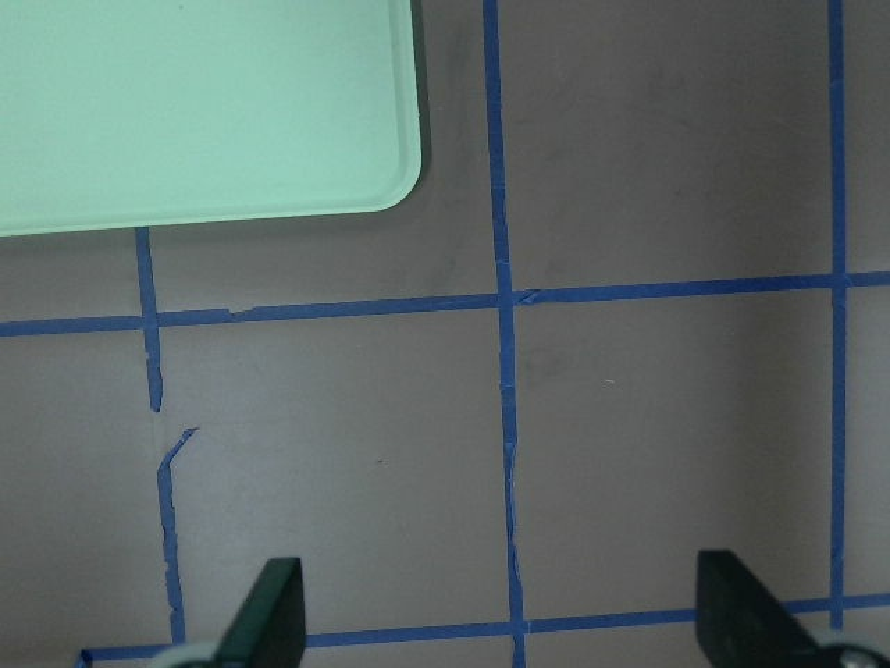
Operator: Sideways and up-down adjustment to point the claw at the mint-green tray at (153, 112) (millimeters)?
Robot: To point right at the mint-green tray, I need to shift 209 millimeters to the left and 177 millimeters up.
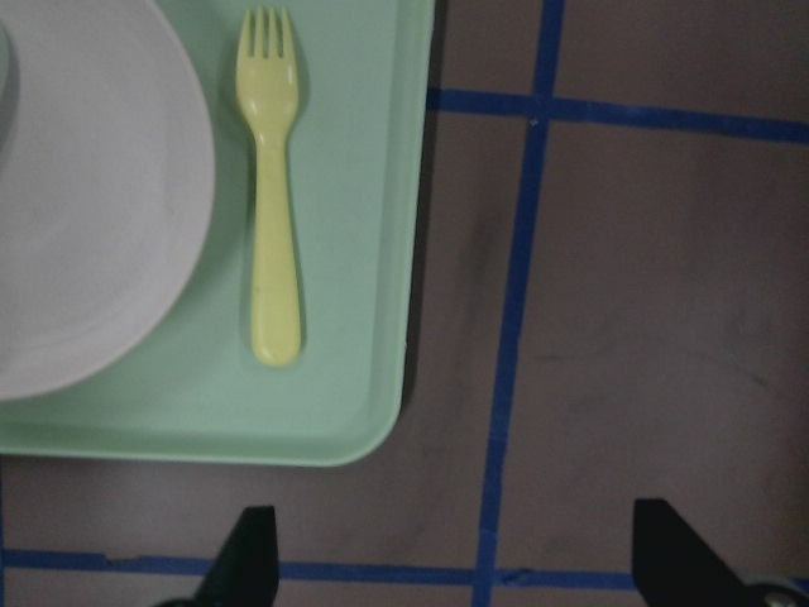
Operator: Sideways and up-down adjustment to point the claw at the mint-green tray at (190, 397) (millimeters)?
Robot: To point right at the mint-green tray, I need to shift 114 millimeters to the left and 3 millimeters up.
